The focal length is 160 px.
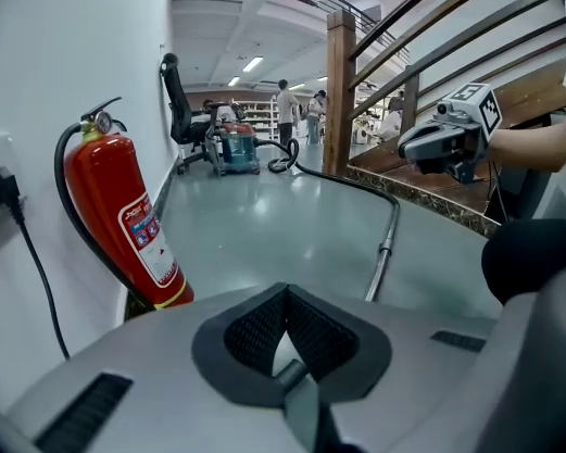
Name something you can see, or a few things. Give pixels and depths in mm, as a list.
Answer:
- vacuum (236, 146): 1231 mm

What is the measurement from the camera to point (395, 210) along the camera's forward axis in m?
0.758

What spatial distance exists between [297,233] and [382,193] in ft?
2.276

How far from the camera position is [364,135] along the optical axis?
346.7cm

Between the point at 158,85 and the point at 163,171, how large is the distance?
81.0 centimetres

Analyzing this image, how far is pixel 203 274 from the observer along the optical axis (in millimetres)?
478

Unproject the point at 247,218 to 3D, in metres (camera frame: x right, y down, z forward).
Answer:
(-0.168, -0.034, 0.756)

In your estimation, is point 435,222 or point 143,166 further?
point 435,222

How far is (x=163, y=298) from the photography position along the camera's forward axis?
30.4 centimetres

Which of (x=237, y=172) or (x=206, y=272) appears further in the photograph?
(x=237, y=172)

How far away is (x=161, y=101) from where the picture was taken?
1.027m

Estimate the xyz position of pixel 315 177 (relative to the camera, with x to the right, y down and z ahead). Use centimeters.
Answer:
(26.9, -40.0, 128.8)

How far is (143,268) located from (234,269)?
273 mm

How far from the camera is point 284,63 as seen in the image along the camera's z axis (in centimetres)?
336.3

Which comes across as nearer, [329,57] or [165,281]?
[165,281]

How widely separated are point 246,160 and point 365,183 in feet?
3.295

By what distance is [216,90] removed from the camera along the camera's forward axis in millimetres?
4392

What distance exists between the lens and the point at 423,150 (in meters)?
0.170
